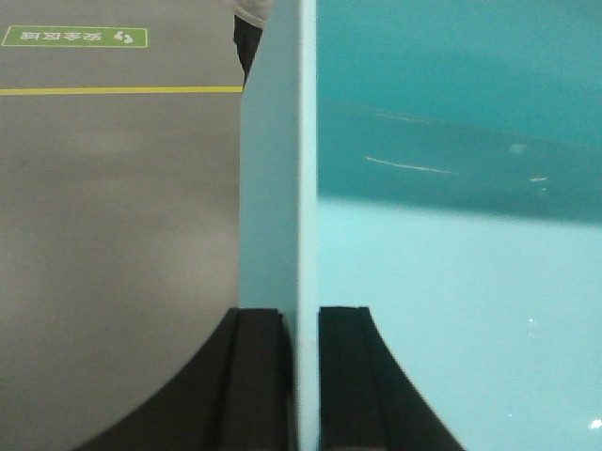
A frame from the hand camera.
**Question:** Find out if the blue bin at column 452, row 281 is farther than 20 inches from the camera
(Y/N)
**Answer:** N

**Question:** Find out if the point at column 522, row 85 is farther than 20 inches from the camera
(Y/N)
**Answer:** N

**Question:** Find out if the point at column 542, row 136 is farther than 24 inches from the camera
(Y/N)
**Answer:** N

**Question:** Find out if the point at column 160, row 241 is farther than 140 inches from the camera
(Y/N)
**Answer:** N

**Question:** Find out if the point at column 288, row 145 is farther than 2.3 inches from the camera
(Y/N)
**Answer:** Y

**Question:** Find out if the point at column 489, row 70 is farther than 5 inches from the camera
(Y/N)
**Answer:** Y

